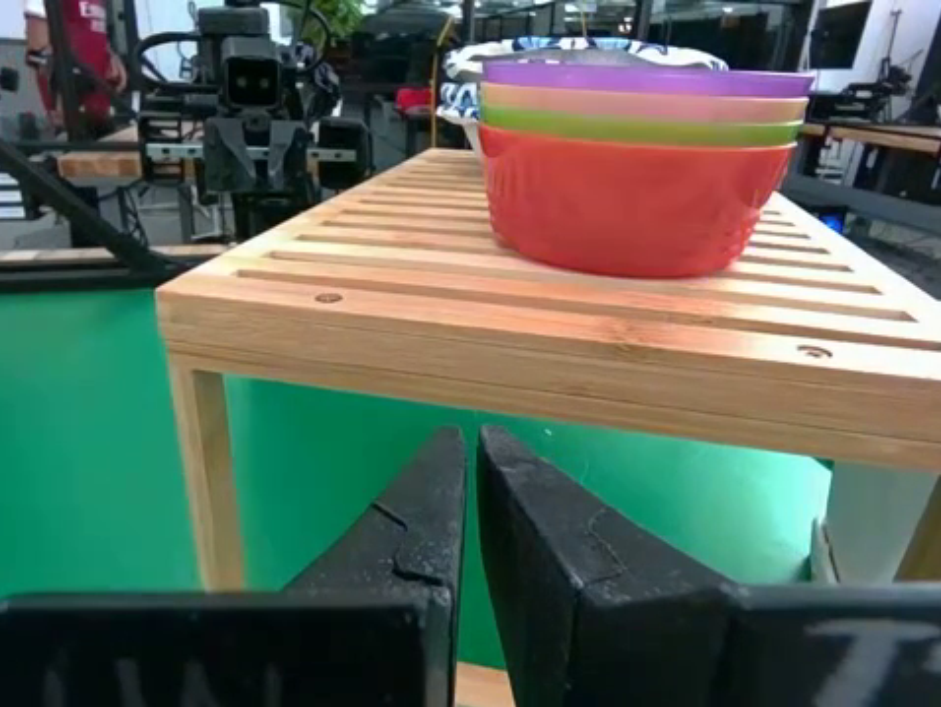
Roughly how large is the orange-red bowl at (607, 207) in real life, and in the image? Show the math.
Real span ≈ 9.2 cm
Edge pixels: (488, 197), (759, 214)
Span in pixels = √((759 - 488)² + (214 - 197)²) = 272 px
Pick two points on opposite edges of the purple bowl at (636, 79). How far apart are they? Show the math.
Real span ≈ 10.0 cm
Edge pixels: (483, 73), (809, 86)
Span in pixels = √((809 - 483)² + (86 - 73)²) = 326 px
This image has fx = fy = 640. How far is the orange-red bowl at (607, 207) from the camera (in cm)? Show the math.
Distance from the camera = focal length × real span / span in pixels = 640 × 9.2 / 272 = 21.6 cm
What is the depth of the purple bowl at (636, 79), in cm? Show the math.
Distance from the camera = focal length × real span / span in pixels = 640 × 10.0 / 326 = 19.6 cm
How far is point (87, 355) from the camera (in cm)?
54.9
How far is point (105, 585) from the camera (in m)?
0.309
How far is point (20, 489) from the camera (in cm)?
37.7
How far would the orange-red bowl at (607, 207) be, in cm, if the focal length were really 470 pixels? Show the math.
Distance from the camera = focal length × real span / span in pixels = 470 × 9.2 / 272 = 15.9 cm
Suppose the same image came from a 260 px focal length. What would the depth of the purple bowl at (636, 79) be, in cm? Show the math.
Distance from the camera = focal length × real span / span in pixels = 260 × 10.0 / 326 = 8.0 cm
